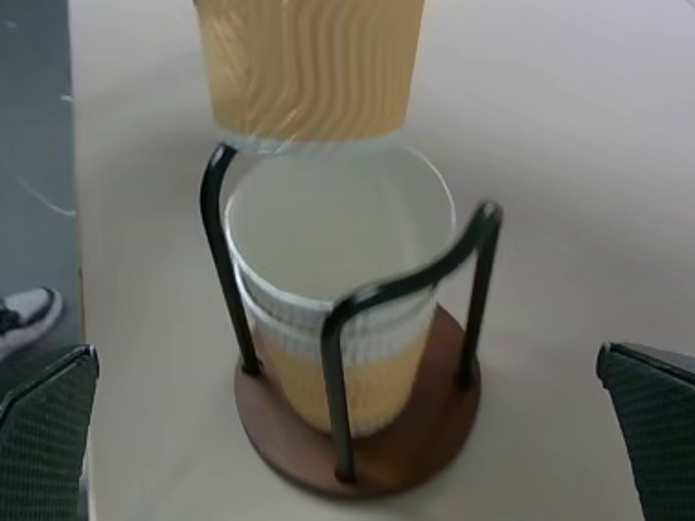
The camera sees the spot at pixel (287, 328) at a depth of 22 cm.
The camera sees the spot at pixel (324, 510) at a depth of 28 cm.
The camera sees the spot at pixel (239, 65) at a depth of 18 cm.
The camera sees the spot at pixel (219, 162) at a depth of 23 cm.
The camera sees the spot at pixel (444, 463) at a depth of 28 cm.
The camera sees the spot at pixel (493, 426) at a depth of 30 cm.
